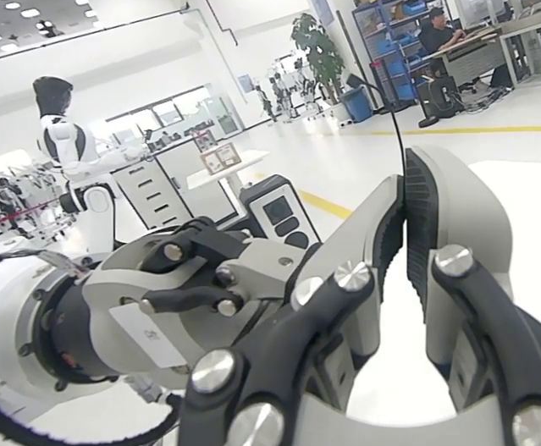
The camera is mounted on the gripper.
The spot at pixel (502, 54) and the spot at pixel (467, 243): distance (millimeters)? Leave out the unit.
4516
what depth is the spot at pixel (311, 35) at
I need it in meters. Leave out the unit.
5.126
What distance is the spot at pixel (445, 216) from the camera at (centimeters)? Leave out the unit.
8.9
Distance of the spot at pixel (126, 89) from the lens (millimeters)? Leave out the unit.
6989
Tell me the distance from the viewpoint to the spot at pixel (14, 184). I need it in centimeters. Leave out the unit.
652.4
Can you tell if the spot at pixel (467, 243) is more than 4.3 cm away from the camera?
Yes
